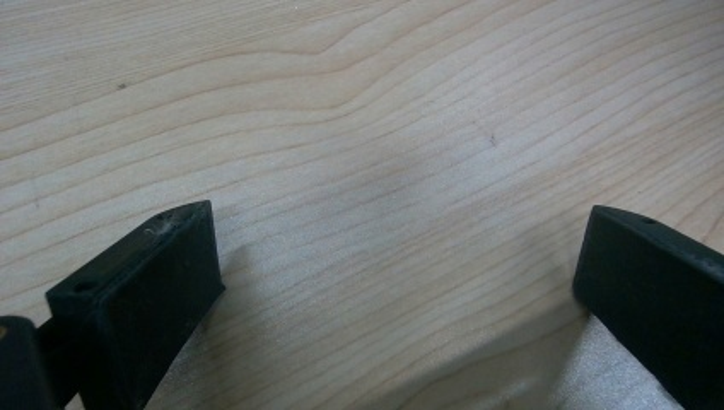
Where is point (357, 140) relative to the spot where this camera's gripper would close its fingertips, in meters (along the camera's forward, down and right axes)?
(0.001, -0.027, -0.011)

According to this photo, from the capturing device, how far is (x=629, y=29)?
137mm

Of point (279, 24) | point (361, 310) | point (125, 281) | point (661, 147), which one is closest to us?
point (125, 281)

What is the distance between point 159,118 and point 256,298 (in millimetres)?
68

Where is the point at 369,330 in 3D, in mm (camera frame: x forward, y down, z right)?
(92, 31, 2)

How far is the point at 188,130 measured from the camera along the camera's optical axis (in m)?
0.116

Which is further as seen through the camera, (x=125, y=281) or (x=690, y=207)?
(x=690, y=207)

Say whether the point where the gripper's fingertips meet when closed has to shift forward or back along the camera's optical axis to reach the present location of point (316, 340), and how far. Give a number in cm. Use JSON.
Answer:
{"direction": "back", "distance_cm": 2.3}

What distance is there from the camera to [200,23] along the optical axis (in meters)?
0.137

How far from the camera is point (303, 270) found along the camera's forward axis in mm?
98

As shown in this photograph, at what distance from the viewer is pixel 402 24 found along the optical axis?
5.38 inches

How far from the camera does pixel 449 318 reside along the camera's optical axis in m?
0.093

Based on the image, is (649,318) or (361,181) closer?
(649,318)

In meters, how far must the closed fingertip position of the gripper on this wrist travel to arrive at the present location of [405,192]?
0.013

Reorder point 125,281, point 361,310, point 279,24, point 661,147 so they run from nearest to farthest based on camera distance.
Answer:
point 125,281 < point 361,310 < point 661,147 < point 279,24

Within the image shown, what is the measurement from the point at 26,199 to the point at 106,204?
0.078 ft

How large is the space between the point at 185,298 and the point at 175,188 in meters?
0.046

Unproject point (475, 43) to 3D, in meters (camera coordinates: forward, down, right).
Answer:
(0.133, -0.058, 0.041)

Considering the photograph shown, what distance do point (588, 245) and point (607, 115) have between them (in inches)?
2.45

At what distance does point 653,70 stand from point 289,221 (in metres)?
0.134

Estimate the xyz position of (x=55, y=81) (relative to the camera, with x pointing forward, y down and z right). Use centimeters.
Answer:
(12.5, -4.2, -10.4)

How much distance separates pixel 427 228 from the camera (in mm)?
103

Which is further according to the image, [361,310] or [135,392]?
[361,310]

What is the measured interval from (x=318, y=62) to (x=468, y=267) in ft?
0.278

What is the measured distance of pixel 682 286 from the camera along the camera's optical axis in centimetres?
6.2

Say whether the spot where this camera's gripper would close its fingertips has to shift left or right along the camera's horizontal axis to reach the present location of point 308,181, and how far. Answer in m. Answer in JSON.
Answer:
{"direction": "left", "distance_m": 0.025}

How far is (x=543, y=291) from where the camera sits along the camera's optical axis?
96 mm
